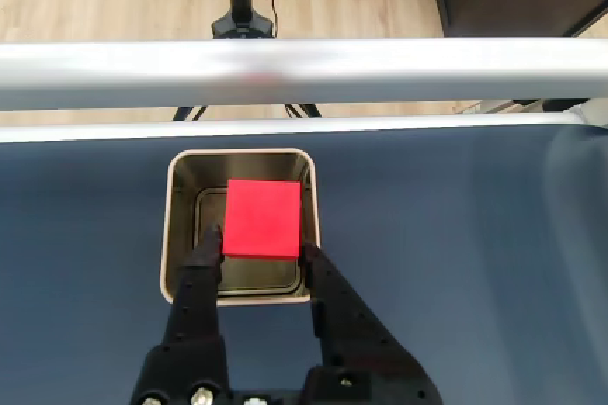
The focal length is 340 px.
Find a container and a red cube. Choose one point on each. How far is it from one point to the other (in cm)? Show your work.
Container: at (200, 176), depth ≈ 21.5 cm
Red cube: at (261, 229), depth ≈ 14.8 cm
Offset in the image plane ≈ 4.5 cm
Depth offset = 21.5 - 14.8 = 6.7 cm
Total distance = √(offset in the image plane² + depth offset²) = √(4.5² + 6.7²) = 8.1 cm
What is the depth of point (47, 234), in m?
0.235
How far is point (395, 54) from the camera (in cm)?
19.2
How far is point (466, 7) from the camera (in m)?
1.086
